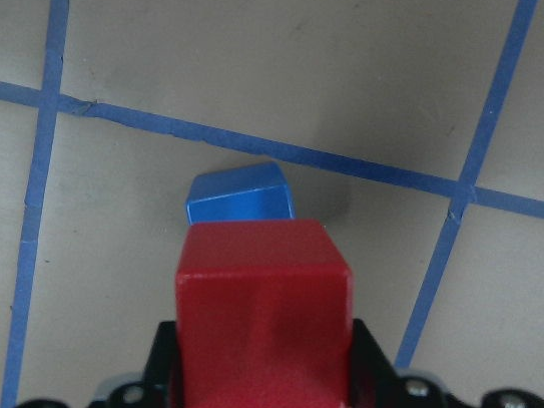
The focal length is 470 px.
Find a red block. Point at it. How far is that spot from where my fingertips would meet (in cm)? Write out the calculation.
Where the fingertips would meet: pixel (259, 345), depth ≈ 16.0 cm
Red block: pixel (264, 287), depth ≈ 13.2 cm
Ahead = object depth - fingertip depth = 13.2 - 16.0 = -2.8 cm
Right of the fingertips ≈ -0.1 cm
Down from the fingertips ≈ -2.7 cm
Distance = sqrt(ahead^2 + right^2 + down^2) = sqrt((-2.8)^2 + (-0.1)^2 + (-2.7)^2) = 3.9 cm
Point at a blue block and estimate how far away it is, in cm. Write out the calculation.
Location: (250, 192)
Opposite edges: (188, 195), (288, 189)
Size in pixels = sqrt((288 - 188)^2 + (195 - 189)^2) = 100 px
Physical size ≈ 4.9 cm
Depth = focal length * physical size / size in pixels = 470 * 4.9 / 100 = 23.0 cm
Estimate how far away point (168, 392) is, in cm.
11.9
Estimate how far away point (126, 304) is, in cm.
28.3
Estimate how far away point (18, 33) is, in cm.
24.7
